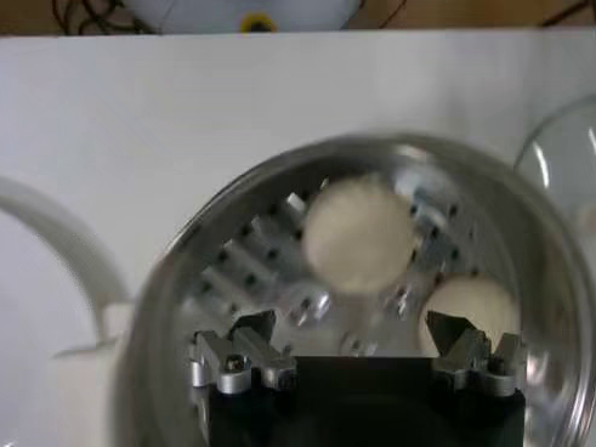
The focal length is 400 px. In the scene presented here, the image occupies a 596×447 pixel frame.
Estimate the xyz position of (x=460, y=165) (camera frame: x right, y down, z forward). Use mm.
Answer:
(101, -36, 239)

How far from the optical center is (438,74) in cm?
43.3

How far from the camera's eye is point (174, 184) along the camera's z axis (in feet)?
1.33

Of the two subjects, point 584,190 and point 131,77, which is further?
point 584,190

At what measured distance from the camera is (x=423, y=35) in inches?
16.79

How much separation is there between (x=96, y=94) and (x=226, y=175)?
13.7 cm

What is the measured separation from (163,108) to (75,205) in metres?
0.12

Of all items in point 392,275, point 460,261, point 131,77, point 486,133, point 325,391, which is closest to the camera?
point 325,391

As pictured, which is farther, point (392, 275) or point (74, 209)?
point (74, 209)

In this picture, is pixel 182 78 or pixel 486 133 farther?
pixel 486 133

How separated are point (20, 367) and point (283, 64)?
0.39 m

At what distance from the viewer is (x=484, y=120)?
17.54 inches

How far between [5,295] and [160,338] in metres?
0.24

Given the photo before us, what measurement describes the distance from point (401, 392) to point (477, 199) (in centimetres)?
18.9

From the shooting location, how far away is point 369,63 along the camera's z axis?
16.58 inches

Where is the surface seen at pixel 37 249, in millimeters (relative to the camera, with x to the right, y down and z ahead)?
(-233, 24, 377)

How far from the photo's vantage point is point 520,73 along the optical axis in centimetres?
44.6

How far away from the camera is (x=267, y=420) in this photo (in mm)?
129

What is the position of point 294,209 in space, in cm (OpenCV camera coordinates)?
(-0.2, -1.0, 27.7)

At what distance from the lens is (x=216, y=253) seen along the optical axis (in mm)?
267

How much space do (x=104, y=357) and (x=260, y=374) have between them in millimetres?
111

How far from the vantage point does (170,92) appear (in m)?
0.40

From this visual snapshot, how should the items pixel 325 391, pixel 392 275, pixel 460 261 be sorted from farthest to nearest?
1. pixel 460 261
2. pixel 392 275
3. pixel 325 391
